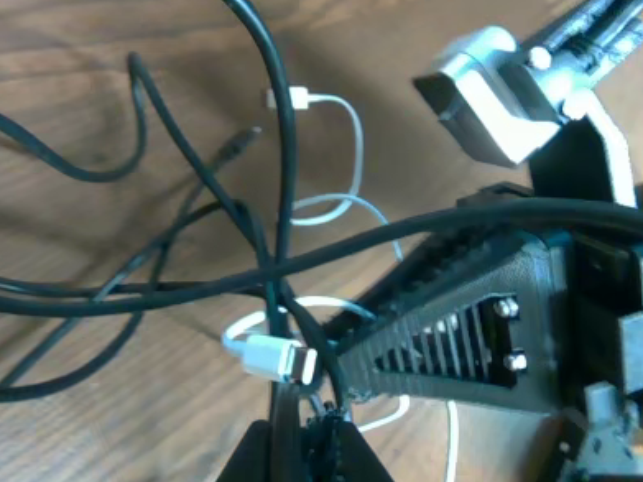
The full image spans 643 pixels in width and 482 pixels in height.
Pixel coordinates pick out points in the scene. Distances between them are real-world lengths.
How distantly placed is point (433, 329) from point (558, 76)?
8.7cm

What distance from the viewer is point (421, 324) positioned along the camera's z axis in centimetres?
17.6

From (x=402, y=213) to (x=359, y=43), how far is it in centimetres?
15.1

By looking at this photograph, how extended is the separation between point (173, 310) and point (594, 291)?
0.19 meters

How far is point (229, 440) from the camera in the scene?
268 mm

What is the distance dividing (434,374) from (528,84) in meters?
0.10

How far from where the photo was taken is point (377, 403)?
0.34 m

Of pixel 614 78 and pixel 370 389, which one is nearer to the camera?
pixel 370 389

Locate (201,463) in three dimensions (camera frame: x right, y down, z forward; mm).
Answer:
(-59, 108, 254)

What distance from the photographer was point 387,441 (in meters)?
0.33

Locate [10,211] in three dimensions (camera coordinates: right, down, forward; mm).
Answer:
(-141, -13, 236)

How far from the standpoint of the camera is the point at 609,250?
0.15m

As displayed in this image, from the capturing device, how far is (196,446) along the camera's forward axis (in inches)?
10.04

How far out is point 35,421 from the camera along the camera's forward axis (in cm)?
21.5

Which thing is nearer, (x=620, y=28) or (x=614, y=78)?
(x=620, y=28)

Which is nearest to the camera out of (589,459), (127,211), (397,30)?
(127,211)

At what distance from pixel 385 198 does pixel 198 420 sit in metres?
0.22

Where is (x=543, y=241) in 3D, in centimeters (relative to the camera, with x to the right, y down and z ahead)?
(7.0, 0.0, 17.1)

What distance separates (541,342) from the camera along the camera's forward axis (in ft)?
0.57

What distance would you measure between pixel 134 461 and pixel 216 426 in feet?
0.14

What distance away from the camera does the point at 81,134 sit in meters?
0.27

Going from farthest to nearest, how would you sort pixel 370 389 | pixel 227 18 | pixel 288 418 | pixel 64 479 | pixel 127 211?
1. pixel 227 18
2. pixel 127 211
3. pixel 64 479
4. pixel 370 389
5. pixel 288 418

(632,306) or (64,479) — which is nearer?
(632,306)
